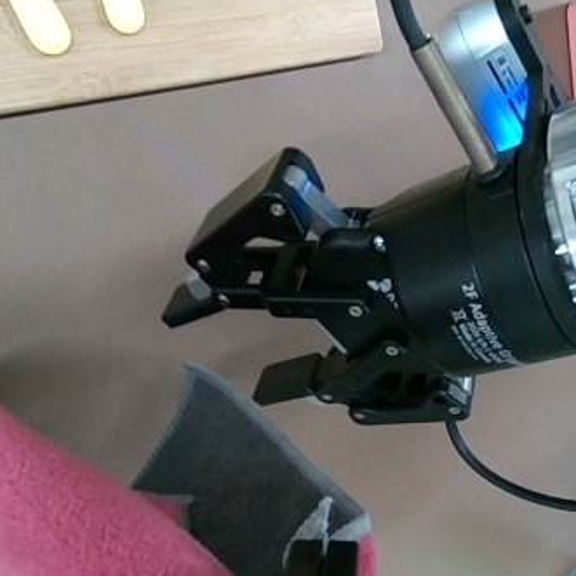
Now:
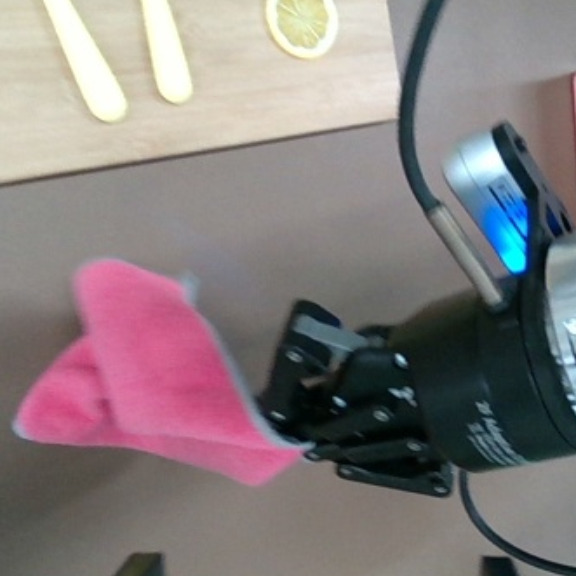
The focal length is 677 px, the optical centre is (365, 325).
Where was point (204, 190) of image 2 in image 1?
[165, 132]
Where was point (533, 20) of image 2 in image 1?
out of view
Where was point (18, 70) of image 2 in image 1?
out of view
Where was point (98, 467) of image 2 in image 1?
[62, 433]
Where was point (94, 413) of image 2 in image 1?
moved
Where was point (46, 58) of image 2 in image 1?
out of view
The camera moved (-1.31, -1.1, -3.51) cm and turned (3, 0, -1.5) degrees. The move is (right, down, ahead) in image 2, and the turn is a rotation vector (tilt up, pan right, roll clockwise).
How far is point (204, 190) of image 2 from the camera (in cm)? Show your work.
In image 1: (165, 132)
Lens distortion: small
With the camera's turn undone = (165, 132) rotated by (-3, 0, 1.5) degrees = (172, 165)
Parallax in x = 172 - 204 = -32 px
Pixels from centre = 172 - 365 = -193 px
Depth = (focal length * move right - pixels from centre * move ahead) / parallax = (677 * (-1.31) - (-193) * (-3.51)) / (-32) = (-886.87 - 677.43) / (-32) = -1564.3 / (-32) = 48.9 cm
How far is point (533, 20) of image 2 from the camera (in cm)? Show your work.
In image 1: out of view, so can't triangulate
Estimated depth ≈ 67.5 cm
